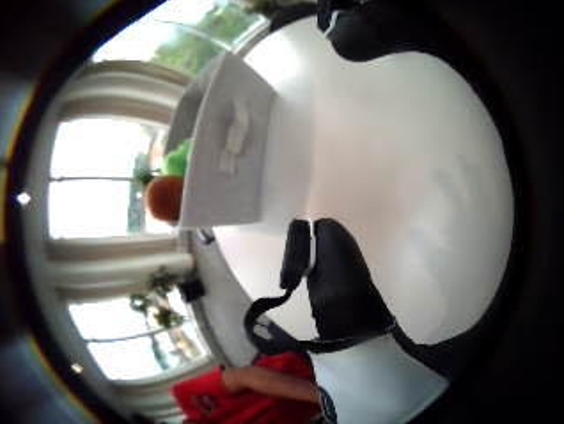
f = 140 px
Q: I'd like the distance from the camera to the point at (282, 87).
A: 9.3 inches
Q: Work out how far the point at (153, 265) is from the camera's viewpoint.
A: 42.2 inches
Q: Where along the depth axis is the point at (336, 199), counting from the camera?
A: 7.7 inches
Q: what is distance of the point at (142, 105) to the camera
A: 31.7 inches
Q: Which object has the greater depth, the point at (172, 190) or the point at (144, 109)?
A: the point at (144, 109)
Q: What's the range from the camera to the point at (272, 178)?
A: 10.0 inches
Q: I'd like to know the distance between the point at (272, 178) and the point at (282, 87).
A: 8.4 inches
